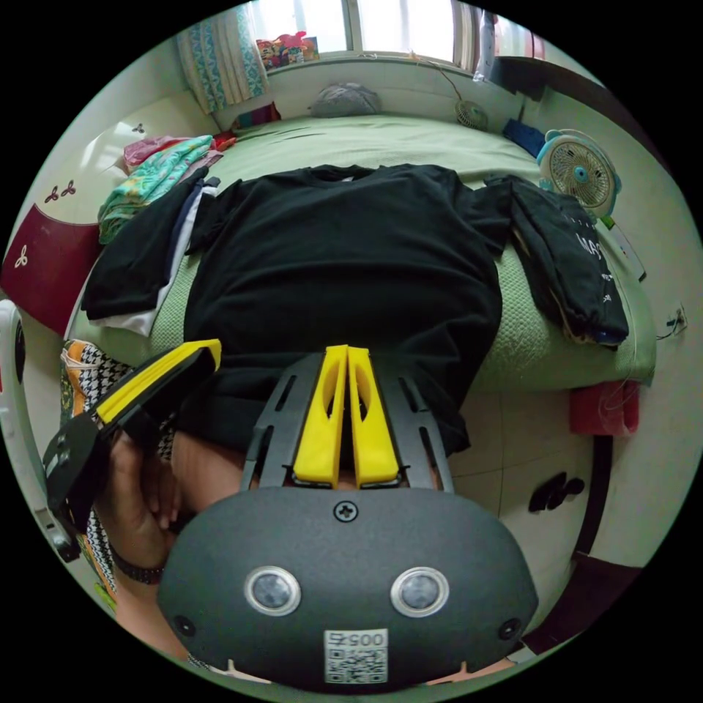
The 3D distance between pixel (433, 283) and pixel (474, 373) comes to 116 mm.
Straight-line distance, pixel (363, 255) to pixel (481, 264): 150 mm.
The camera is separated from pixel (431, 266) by 222 mm.
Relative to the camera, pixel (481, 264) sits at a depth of 213 mm.
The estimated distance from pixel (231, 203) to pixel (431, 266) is 376 mm.
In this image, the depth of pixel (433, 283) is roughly 218 mm.
